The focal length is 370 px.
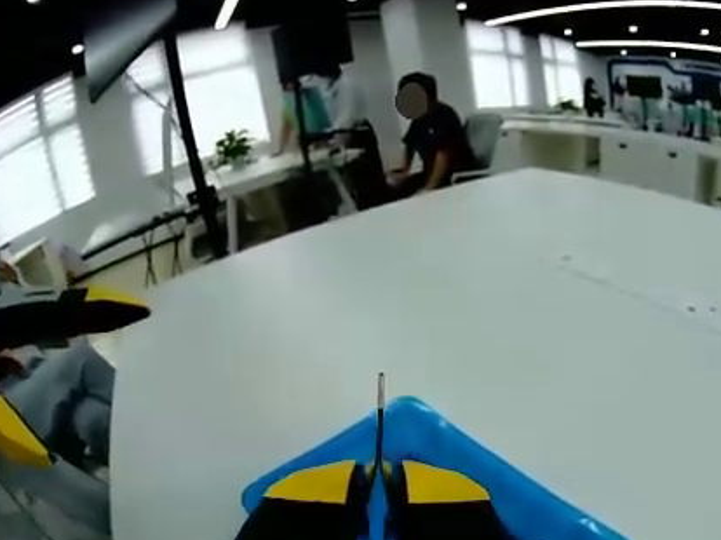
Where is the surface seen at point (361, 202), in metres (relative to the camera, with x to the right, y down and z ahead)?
(0.004, -0.430, 2.341)

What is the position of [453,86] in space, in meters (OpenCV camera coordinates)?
(0.959, -1.944, 3.445)

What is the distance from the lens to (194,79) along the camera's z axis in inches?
127.83

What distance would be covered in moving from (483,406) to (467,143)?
193.0 centimetres

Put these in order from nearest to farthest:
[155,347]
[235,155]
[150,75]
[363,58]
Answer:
[155,347] < [235,155] < [150,75] < [363,58]

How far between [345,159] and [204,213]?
4.553ft

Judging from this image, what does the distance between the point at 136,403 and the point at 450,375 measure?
1.062ft

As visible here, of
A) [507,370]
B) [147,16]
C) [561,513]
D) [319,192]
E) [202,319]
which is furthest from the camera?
[319,192]

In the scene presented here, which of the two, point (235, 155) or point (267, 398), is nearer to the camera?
point (267, 398)

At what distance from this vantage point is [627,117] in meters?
3.647

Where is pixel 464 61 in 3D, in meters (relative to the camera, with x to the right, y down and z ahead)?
(1.089, -2.256, 3.401)

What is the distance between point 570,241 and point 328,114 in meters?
1.434

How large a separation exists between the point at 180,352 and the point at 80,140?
395.2cm

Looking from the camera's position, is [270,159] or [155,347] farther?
[270,159]

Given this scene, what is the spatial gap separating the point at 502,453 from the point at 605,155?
8.528 feet

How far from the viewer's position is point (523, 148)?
2680mm

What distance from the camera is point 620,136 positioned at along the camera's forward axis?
1.897 metres

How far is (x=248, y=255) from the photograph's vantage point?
697 mm

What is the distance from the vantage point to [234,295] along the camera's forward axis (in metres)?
0.534

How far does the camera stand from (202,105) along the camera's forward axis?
3.371 m

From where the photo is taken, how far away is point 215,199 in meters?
0.892

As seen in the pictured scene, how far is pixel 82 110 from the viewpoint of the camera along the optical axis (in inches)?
109.47

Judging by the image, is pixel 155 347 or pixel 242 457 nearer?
pixel 242 457
